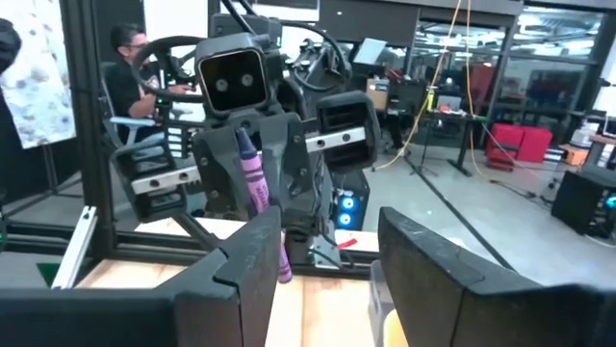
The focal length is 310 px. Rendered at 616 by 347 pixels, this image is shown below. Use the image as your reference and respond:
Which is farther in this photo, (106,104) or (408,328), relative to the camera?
(106,104)

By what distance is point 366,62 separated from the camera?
3.511 meters

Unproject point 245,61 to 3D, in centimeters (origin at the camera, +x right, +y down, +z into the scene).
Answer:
(-4.2, -7.7, 21.6)

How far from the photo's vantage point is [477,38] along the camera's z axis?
376.2 centimetres

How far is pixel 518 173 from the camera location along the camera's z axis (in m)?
3.765

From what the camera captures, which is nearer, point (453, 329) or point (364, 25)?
point (453, 329)

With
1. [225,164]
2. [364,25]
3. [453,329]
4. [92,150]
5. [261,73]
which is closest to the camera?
[453,329]

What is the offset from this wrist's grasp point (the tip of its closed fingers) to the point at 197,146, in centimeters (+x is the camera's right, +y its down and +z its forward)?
(-8.0, -3.5, 9.1)

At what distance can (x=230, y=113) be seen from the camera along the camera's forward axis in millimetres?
231

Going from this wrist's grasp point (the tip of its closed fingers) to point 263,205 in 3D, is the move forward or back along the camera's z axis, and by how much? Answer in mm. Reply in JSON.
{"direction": "forward", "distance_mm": 39}

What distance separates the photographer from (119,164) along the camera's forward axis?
0.209m

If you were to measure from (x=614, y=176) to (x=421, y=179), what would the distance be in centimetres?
161.3

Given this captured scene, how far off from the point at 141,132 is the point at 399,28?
3.222 metres

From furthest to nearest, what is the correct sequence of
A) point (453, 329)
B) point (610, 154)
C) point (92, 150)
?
point (610, 154)
point (92, 150)
point (453, 329)

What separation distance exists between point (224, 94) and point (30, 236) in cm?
64.0

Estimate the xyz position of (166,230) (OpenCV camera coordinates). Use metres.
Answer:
(-0.304, 0.127, 0.675)

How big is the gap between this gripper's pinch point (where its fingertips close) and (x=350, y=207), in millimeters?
1865

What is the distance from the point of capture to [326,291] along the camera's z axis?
1.831 ft

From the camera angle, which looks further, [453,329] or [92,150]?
[92,150]

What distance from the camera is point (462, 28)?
3.748 metres

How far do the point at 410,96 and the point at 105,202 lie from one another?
3.569m

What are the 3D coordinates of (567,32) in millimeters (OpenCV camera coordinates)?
(3162, -1692, 3750)

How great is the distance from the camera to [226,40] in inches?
8.67

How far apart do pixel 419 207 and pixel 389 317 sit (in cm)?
261.6

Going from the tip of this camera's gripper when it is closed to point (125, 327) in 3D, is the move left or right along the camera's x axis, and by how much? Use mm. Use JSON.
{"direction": "left", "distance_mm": 30}

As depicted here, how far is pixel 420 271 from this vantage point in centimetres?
7.6

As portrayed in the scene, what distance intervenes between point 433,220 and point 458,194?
886mm
